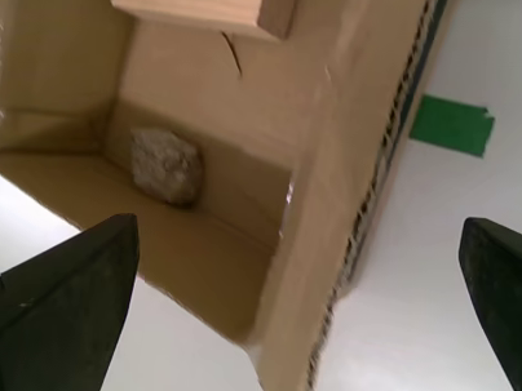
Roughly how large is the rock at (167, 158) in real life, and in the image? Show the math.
Actual size ≈ 4.9 cm
Edge pixels: (167, 132), (167, 203)
Size in the image = 203 - 132 = 71 px
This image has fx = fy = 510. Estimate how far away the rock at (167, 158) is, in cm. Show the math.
Distance from the camera = focal length * actual size / size in the image = 510 * 4.9 / 71 = 35.2 cm
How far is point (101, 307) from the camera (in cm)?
8.7
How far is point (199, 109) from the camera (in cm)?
35.3
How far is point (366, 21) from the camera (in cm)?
15.0
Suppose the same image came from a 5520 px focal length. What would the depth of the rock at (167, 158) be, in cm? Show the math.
Distance from the camera = focal length * actual size / size in the image = 5520 * 4.9 / 71 = 381.0 cm
